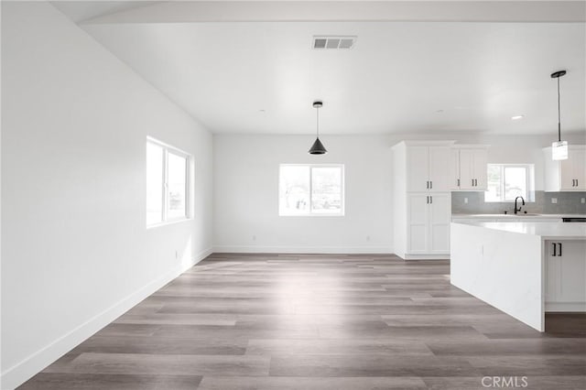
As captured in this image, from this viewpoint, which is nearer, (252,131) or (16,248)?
(16,248)

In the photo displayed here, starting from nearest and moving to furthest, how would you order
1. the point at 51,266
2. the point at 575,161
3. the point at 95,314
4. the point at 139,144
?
the point at 51,266 < the point at 95,314 < the point at 139,144 < the point at 575,161

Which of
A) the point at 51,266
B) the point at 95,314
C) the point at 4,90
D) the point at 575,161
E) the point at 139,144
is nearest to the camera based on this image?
the point at 4,90

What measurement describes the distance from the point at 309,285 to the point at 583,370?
2.79 meters

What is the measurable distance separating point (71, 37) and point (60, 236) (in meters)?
1.60

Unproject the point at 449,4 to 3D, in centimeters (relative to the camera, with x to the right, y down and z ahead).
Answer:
(125, -153, 250)

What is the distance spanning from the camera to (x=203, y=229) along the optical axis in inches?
244

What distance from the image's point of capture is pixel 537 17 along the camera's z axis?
250 cm

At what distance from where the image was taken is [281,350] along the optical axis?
2.46m

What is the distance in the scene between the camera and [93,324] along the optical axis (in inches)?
108

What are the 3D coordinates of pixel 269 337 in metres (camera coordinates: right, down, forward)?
(-0.20, 1.23, 2.69)

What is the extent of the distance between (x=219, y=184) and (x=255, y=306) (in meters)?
3.92

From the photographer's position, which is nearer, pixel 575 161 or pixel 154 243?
pixel 154 243

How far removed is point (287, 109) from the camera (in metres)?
4.99

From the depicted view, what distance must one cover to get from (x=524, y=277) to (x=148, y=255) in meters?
4.09

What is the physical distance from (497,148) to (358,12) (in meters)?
5.94

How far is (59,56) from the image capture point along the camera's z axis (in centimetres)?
238

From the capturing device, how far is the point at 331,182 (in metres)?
7.04

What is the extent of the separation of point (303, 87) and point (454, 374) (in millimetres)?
3347

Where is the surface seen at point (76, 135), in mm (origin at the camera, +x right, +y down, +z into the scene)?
(-1778, -485, 2564)

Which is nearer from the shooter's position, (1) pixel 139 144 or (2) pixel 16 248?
(2) pixel 16 248

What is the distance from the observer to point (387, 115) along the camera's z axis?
5387 millimetres

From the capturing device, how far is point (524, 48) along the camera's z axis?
9.82ft
